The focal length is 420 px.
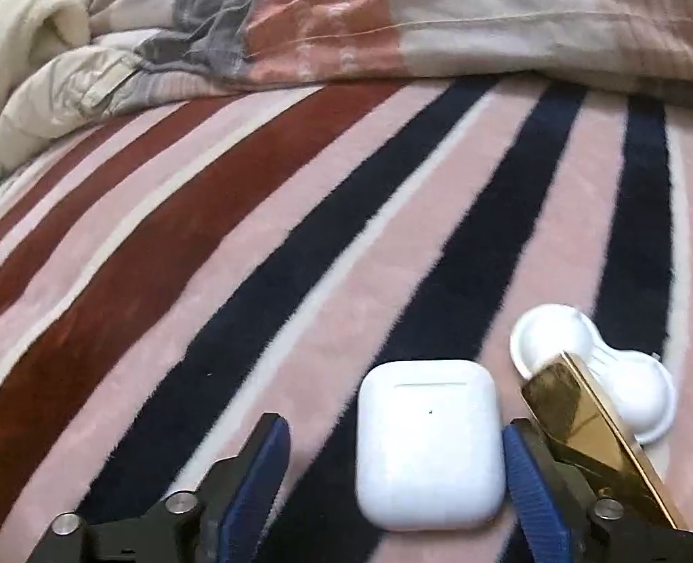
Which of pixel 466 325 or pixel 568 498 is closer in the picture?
pixel 568 498

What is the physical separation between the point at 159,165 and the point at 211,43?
176mm

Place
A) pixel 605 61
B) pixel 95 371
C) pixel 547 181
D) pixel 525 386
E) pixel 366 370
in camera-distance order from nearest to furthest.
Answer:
pixel 525 386 → pixel 366 370 → pixel 95 371 → pixel 547 181 → pixel 605 61

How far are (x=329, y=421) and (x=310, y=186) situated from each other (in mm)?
134

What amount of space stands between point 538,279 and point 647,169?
121mm

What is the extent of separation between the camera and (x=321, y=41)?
0.32 meters

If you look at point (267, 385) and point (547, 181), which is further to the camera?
point (547, 181)

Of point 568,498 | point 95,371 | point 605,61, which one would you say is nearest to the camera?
point 568,498

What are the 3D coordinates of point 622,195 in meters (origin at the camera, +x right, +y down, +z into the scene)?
(0.137, -0.047, 0.175)

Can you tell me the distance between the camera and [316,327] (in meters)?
0.16

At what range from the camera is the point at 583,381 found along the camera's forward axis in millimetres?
96

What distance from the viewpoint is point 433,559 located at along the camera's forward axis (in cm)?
9.4

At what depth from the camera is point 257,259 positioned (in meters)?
0.19

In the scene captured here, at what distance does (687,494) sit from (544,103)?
26.2cm

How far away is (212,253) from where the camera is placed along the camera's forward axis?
199mm

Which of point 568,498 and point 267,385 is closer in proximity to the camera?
point 568,498

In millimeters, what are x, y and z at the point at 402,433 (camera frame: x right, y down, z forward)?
(15, 41, 107)

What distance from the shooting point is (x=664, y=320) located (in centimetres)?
12.4

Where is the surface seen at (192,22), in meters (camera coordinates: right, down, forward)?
(-0.193, -0.315, 0.410)

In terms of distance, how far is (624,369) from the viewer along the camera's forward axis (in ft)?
0.35

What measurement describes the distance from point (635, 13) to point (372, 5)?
0.20 metres

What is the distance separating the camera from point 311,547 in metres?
0.10

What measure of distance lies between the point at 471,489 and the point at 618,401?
53 millimetres
